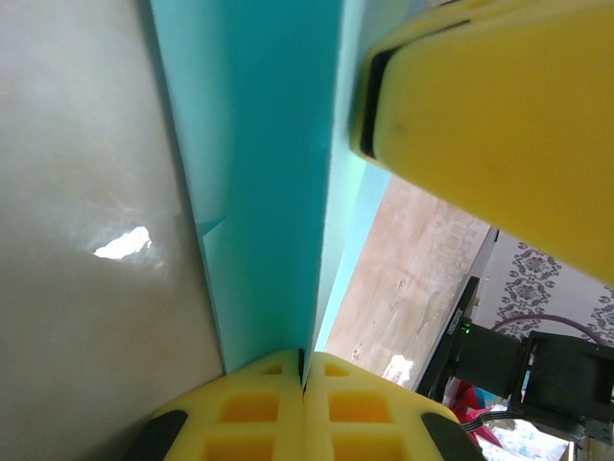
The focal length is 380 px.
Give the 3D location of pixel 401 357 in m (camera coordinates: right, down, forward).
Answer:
(0.062, 0.076, 0.230)

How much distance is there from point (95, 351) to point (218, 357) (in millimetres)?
28

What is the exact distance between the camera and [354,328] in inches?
5.54

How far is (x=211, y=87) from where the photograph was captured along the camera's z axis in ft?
0.165

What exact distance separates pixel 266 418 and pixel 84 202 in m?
0.051

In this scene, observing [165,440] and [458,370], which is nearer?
[165,440]

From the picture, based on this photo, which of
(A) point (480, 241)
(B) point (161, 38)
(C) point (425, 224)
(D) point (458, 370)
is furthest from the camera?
(A) point (480, 241)

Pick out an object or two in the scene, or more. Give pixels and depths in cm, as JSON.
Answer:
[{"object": "paper", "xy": [259, 173], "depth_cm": 5.9}]

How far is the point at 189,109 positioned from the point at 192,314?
0.034m

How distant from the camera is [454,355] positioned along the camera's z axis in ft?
1.264

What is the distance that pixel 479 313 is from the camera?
2.399 ft

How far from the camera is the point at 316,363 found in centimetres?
8.3

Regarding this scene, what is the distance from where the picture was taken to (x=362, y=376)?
0.252ft

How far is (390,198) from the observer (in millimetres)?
136

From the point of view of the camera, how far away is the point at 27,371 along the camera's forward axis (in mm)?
44

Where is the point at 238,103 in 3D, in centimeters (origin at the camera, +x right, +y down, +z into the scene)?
(-0.9, -1.8, 5.3)

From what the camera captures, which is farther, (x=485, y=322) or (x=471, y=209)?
(x=485, y=322)
